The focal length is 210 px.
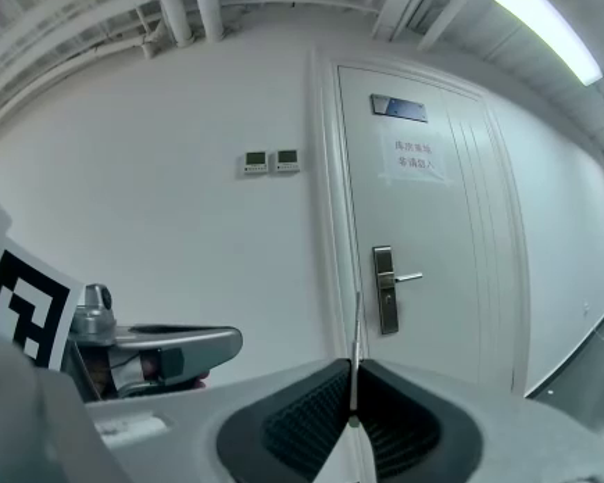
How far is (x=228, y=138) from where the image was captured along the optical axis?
73.3 centimetres

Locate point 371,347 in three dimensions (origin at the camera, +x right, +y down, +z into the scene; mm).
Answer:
(235, 385, 671)

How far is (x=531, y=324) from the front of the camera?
67.3cm

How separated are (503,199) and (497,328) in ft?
2.199

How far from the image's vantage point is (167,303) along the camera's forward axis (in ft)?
2.159

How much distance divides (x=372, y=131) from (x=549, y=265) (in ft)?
4.424

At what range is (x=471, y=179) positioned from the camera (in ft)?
2.465

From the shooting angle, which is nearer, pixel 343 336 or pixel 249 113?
pixel 343 336

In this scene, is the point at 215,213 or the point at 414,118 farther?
the point at 414,118

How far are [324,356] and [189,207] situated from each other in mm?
671

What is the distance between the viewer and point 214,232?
27.30 inches

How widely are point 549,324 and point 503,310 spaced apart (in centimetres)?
58.1

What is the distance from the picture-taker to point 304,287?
0.684m

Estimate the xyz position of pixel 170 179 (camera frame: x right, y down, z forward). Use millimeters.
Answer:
(-467, -214, 708)

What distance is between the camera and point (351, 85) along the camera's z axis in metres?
0.786

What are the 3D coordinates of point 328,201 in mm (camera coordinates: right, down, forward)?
(87, -136, 710)

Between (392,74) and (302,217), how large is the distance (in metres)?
0.840

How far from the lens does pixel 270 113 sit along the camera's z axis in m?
0.749

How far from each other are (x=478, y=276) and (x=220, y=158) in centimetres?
114.3

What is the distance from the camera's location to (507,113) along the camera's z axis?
2.687ft
